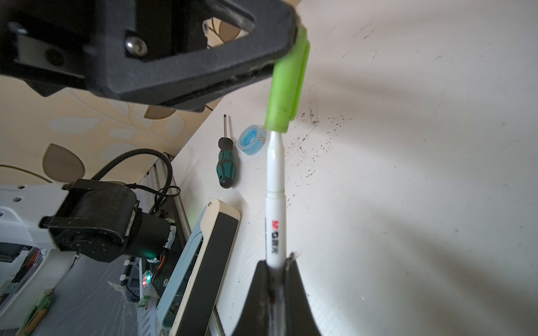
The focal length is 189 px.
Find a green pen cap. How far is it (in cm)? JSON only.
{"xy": [287, 87], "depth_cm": 8.1}
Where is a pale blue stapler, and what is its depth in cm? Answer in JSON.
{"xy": [200, 262], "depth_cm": 22.4}
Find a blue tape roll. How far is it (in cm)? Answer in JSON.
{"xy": [251, 139], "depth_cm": 35.2}
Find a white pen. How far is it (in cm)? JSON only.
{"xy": [276, 204], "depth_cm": 8.3}
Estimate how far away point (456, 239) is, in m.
0.145
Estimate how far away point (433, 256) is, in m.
0.147
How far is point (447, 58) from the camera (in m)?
0.219
